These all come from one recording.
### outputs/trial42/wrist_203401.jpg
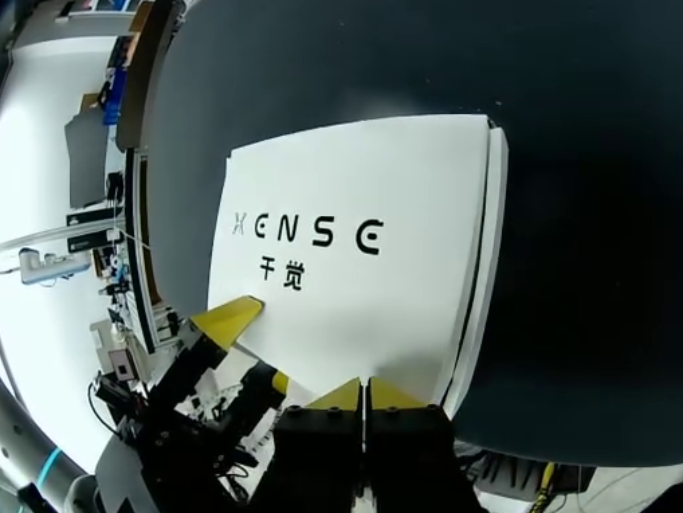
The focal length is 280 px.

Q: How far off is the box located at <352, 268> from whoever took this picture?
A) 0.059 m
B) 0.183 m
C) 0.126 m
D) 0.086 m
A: C)
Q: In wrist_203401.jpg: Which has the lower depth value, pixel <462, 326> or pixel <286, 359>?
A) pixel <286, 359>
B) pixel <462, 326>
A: B)
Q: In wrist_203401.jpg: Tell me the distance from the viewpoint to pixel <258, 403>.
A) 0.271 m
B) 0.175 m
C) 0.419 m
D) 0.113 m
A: B)
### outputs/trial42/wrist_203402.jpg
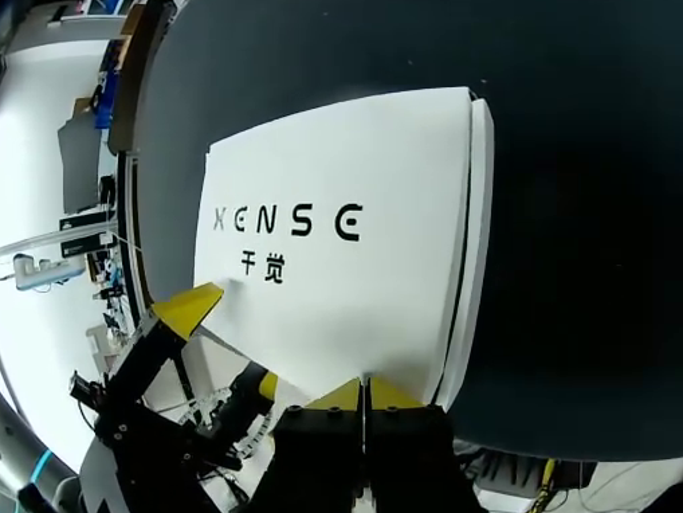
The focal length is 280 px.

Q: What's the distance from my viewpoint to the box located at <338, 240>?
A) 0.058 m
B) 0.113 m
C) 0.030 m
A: B)
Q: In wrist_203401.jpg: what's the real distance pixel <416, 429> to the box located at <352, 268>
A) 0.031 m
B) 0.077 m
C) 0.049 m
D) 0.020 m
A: B)
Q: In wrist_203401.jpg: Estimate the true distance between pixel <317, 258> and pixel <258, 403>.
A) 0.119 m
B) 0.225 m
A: A)
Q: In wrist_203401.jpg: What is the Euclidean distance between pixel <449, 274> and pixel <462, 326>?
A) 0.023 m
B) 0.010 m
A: A)
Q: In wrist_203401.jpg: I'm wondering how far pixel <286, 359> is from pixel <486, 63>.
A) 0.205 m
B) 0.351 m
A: A)
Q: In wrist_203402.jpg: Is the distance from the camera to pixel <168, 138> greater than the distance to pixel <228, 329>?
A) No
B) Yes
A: B)
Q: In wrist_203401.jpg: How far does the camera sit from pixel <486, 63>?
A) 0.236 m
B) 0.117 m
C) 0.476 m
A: B)
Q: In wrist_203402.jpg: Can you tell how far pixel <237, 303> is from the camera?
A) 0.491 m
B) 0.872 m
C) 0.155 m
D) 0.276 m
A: C)
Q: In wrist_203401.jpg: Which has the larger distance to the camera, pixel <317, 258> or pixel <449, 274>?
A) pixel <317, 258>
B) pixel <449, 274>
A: A)
